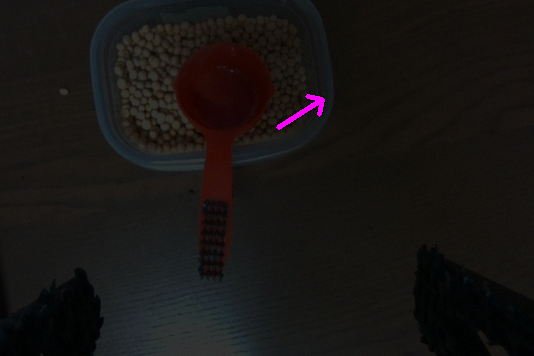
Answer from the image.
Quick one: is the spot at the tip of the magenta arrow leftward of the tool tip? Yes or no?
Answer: no
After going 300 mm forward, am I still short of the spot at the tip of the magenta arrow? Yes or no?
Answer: no
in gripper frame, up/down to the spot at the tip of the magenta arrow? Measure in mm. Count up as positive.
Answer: +28
